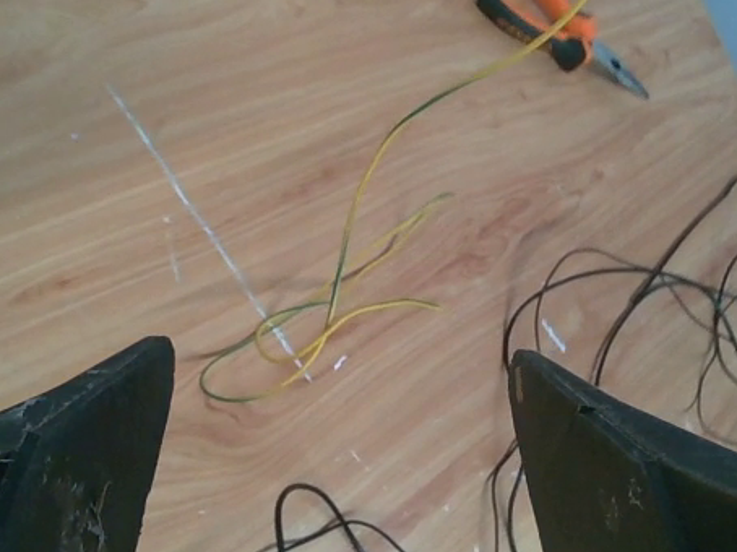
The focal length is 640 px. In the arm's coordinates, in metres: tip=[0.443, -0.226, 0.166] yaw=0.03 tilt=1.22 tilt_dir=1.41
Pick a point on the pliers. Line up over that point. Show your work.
Pliers: at (578, 46)
Spot straight below the gripper: (184, 407)
Error right in the picture ≈ 0.247 m
Error up in the picture ≈ 0.264 m
Picture right, in the arm's axes = (cos(yaw), sin(yaw)) = (cos(0.03), sin(0.03)) = (1.000, 0.030)
Picture up, in the arm's axes = (-sin(yaw), cos(yaw)) = (-0.030, 1.000)
Move = error right × picture right + error up × picture up = 0.247 × (1.000, 0.030) + 0.264 × (-0.030, 1.000) = (0.239, 0.271) m
Target = tip + move = (0.443, -0.226) + (0.239, 0.271) = (0.682, 0.045) m
Length of the move = √(0.239² + 0.271²) = 0.361 m
Lined up before moving (within 0.02 m)? 0.361 ≥ 0.02, so no
